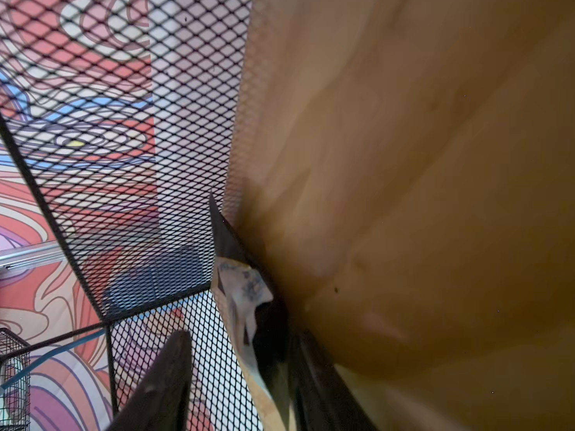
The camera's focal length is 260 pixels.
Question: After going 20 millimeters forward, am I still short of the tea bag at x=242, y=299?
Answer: Nope.

